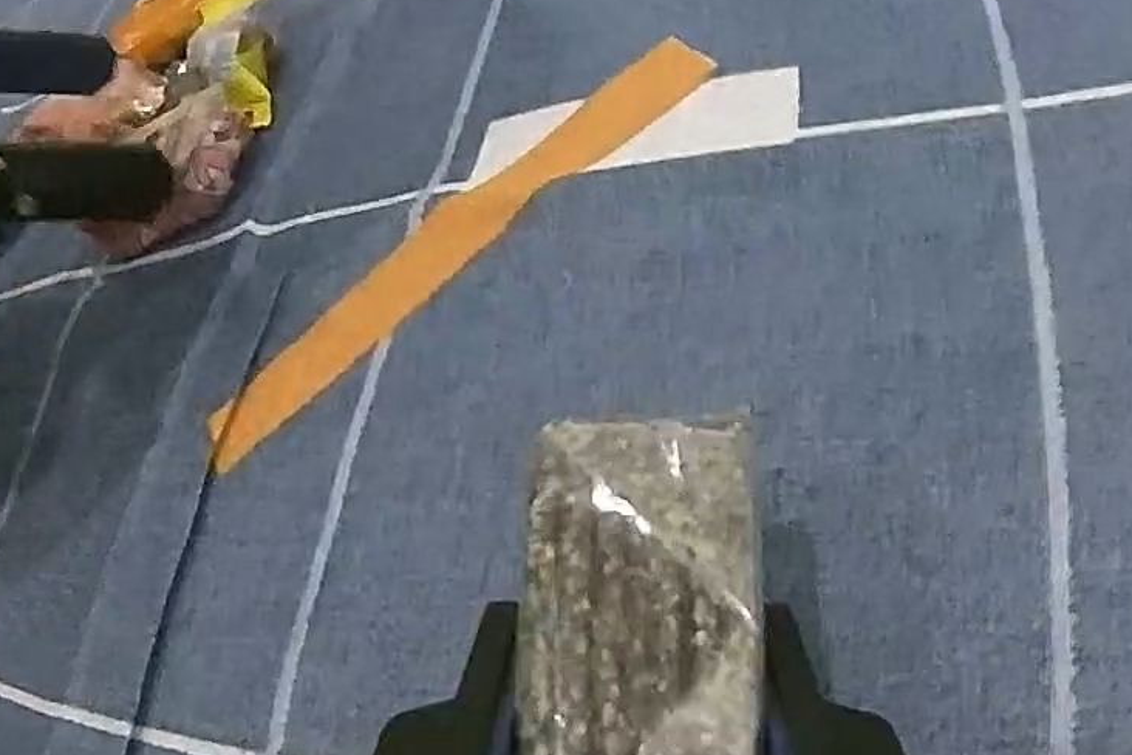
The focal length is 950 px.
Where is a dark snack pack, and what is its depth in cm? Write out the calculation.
Location: (637, 672)
Opposite edges: (512, 688), (764, 690)
Size in the image = sqrt((764 - 512)^2 + (690 - 688)^2) = 252 px
True size: about 2.7 cm
Depth = focal length * true size / size in the image = 950 * 2.7 / 252 = 10.2 cm
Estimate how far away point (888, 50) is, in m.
0.185
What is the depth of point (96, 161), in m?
0.191
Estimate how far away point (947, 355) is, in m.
0.145
